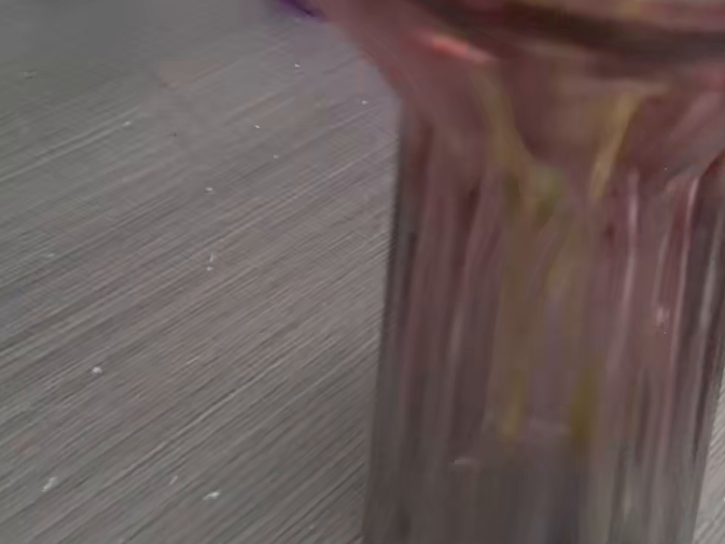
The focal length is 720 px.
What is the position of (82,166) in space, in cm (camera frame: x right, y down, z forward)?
(-12.0, -4.4, 38.0)

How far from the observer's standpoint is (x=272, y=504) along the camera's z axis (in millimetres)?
260

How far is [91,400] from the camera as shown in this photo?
297 millimetres

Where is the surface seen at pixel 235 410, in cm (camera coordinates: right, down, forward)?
(-4.2, 4.8, 28.5)

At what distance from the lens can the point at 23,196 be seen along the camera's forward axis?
370 millimetres

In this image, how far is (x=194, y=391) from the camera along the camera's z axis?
293mm

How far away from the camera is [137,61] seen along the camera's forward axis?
43.3cm

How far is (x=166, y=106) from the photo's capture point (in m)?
0.406

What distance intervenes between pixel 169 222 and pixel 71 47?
14.6cm

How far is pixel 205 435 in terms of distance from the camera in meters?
0.281

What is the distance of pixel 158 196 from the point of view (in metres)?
0.363

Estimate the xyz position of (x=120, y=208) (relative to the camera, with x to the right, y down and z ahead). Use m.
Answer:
(-0.099, -0.025, 0.360)

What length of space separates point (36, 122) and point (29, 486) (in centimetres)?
18.8

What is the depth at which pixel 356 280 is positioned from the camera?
1.048 ft
